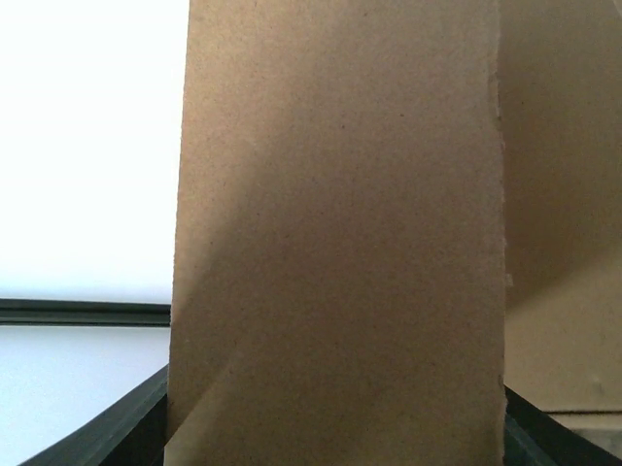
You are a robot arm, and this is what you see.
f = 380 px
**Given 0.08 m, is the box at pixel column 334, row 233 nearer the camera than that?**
yes

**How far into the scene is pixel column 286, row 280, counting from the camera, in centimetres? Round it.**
6 cm

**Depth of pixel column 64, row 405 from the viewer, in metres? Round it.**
0.51 m

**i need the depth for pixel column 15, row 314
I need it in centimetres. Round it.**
53 cm

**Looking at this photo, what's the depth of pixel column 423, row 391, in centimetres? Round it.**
6 cm

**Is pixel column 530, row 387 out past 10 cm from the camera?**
yes

